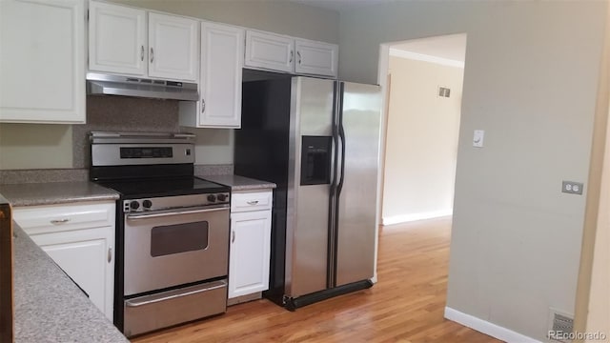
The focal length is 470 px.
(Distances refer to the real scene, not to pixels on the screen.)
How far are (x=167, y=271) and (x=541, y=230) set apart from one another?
236 centimetres

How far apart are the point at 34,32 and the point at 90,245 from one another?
1260 millimetres

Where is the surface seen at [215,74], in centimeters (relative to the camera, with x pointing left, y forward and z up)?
(65, 346, 71)

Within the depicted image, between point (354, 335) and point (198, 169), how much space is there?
175 cm

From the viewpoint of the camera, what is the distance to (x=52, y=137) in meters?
3.13

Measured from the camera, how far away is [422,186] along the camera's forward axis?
703cm

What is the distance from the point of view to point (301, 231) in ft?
11.6

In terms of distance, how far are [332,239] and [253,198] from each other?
0.72 metres

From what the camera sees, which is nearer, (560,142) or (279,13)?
(560,142)

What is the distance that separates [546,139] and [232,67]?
219 centimetres

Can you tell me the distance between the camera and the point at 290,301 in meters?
3.50

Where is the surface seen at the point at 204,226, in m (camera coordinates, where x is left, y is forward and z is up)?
(0.67, 3.17, -0.37)

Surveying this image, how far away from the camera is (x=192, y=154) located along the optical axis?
367 cm

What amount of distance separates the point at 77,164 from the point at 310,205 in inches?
65.0

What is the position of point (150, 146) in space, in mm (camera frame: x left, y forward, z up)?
(1132, 3459, 185)

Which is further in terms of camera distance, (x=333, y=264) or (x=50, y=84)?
(x=333, y=264)

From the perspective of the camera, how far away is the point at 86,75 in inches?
115

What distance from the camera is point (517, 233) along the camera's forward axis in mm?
3045

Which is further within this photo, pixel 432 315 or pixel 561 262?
pixel 432 315

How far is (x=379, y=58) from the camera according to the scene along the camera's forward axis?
13.1 ft

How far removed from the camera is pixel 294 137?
3.40 metres
